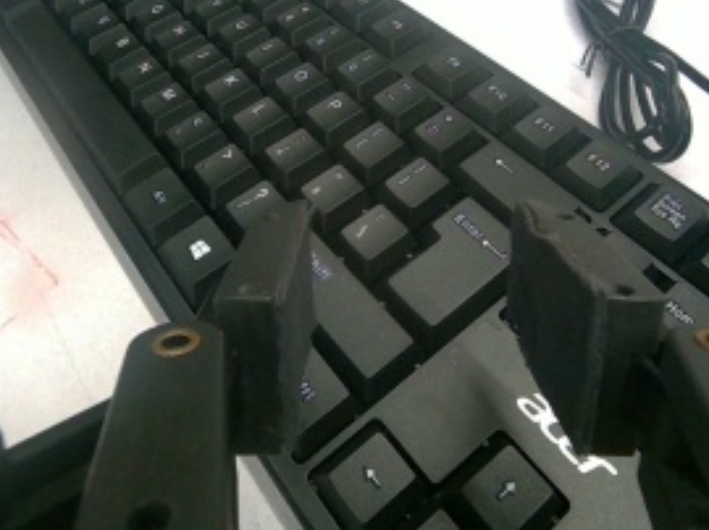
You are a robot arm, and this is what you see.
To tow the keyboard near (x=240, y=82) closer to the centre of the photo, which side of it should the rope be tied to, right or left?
Right.
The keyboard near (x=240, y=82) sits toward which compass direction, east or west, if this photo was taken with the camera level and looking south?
East.
